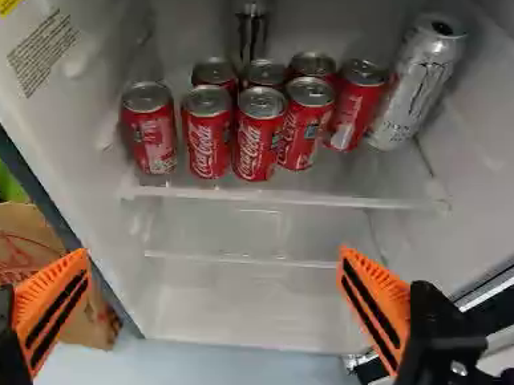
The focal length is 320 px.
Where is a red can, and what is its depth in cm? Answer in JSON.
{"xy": [146, 101], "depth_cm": 33.6}
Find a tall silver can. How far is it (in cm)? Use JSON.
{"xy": [434, 40], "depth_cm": 31.6}
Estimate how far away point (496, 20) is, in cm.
30.4
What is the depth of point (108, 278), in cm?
40.1
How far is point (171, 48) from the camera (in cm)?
51.7
